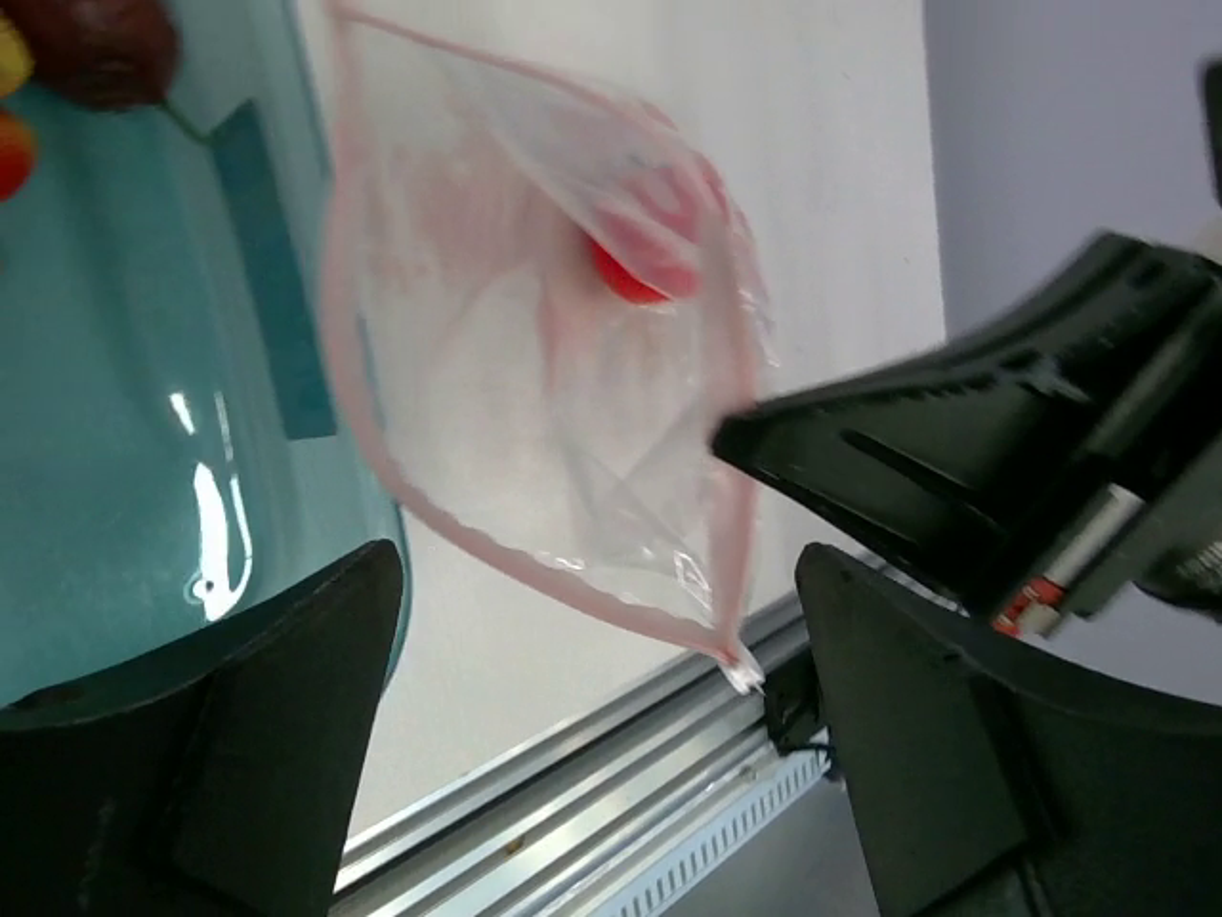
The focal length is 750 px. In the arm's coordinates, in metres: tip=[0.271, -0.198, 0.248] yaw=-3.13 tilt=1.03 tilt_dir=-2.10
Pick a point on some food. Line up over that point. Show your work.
Food: at (104, 52)
Going straight down, the gripper lands at: (259, 488)
Error right in the picture ≈ -0.062 m
Error up in the picture ≈ 0.154 m
Picture right, in the arm's axes = (cos(yaw), sin(yaw)) = (cos(-3.13), sin(-3.13)) = (-1.000, -0.012)
Picture up, in the arm's axes = (-sin(yaw), cos(yaw)) = (0.012, -1.000)
Move = error right × picture right + error up × picture up = -0.062 × (-1.000, -0.012) + 0.154 × (0.012, -1.000) = (0.064, -0.153) m
Goal = tip + move = (0.271, -0.198) + (0.064, -0.153) = (0.335, -0.351) m
Length of the move = √(0.064² + (-0.153)²) = 0.166 m
Lined up already (within 0.02 m)? 0.166 ≥ 0.02, so no
